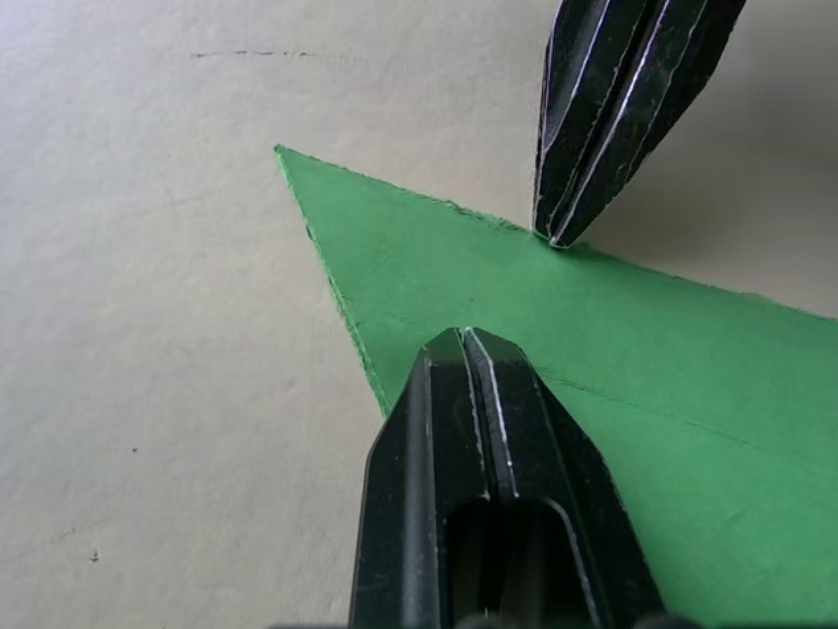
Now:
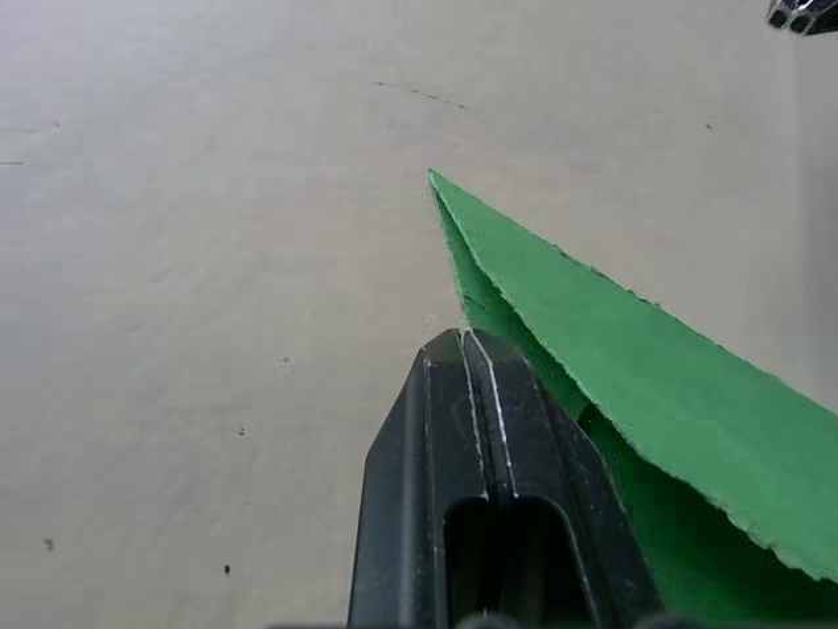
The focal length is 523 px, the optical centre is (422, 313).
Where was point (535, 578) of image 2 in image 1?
on the gripper
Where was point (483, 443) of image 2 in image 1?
on the gripper
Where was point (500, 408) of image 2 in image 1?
on the gripper
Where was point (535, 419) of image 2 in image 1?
on the gripper
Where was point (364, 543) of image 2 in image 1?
on the gripper
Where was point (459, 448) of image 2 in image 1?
on the gripper
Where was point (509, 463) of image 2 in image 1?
on the gripper
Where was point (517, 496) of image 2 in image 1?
on the gripper
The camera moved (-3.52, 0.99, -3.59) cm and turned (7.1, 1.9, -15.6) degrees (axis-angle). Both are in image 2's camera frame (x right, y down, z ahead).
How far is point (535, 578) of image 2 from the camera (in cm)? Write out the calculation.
Same point in image 1: it moves with the camera, so can't triangulate
Depth ~ 5.6 cm
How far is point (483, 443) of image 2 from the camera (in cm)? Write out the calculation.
Same point in image 1: it moves with the camera, so can't triangulate
Depth ~ 6.4 cm
